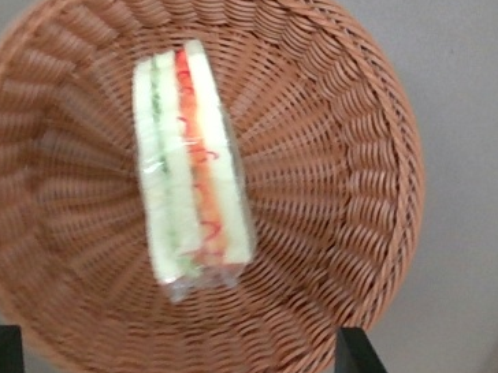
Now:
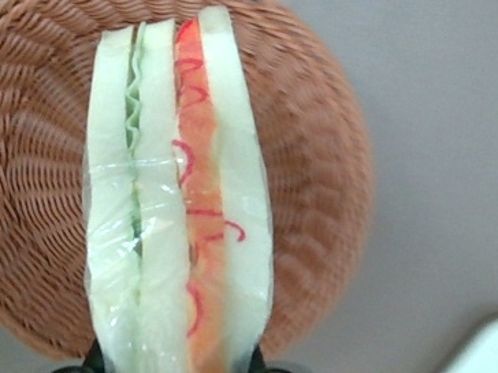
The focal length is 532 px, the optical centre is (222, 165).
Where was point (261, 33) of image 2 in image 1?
[288, 17]
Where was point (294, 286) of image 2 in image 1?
[353, 281]
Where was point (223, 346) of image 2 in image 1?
moved
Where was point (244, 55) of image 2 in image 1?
[268, 46]
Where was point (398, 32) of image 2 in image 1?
[420, 5]
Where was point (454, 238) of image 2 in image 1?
out of view
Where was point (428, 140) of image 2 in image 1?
[465, 111]
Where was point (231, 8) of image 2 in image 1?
out of view
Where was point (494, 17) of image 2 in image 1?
out of view
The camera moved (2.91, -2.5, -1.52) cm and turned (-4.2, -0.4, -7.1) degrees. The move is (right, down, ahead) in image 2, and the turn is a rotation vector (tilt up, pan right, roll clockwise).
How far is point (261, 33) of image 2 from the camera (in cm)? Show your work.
Match in image 1: (288, 17)
Lens distortion: small
With the camera's turn undone = (288, 17) rotated by (4.2, 0.4, 7.1) degrees = (314, -16)
Parallax in x = 314 − 261 = 53 px
Pixels from centre = 314 − 222 = 92 px
Depth = (focal length × move right − pixels from centre × move ahead) ÷ parallax = (532 × 2.91 − 92 × (-1.52)) ÷ 53 = (1548.12 − (-139.84)) ÷ 53 = 1687.96 ÷ 53 = 31.8 cm
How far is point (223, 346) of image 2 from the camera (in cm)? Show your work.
Match in image 1: it moved, so can't triangulate
Depth by eye ≈ 12.4 cm
